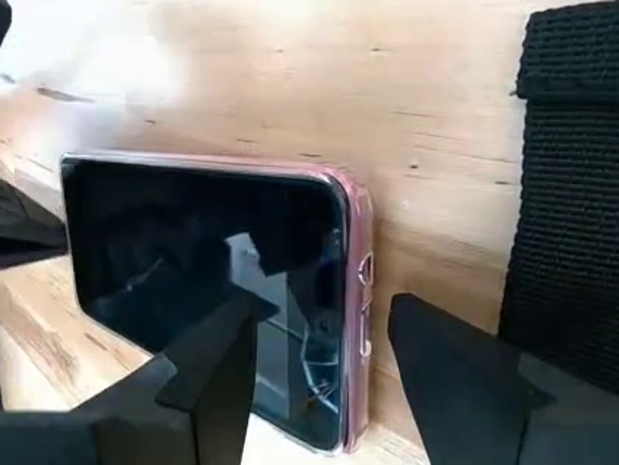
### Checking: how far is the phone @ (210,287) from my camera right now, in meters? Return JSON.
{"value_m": 0.138}

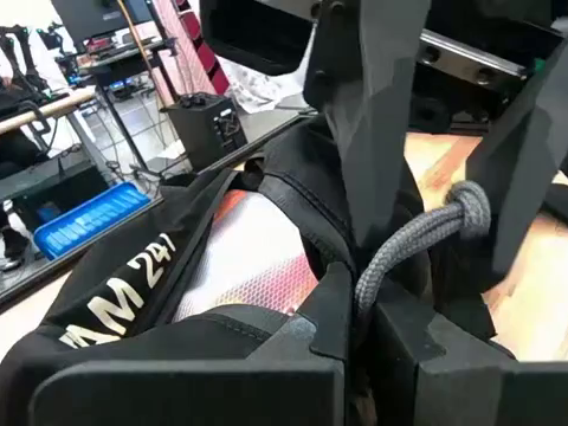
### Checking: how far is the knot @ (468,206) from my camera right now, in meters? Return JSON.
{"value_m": 0.095}

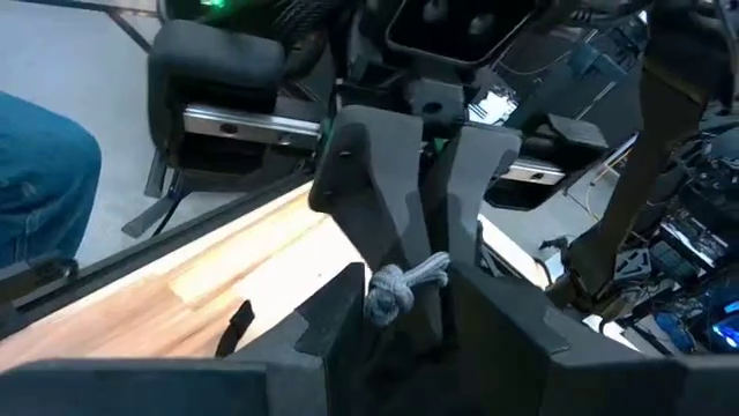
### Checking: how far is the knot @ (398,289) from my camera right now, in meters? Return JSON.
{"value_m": 0.098}

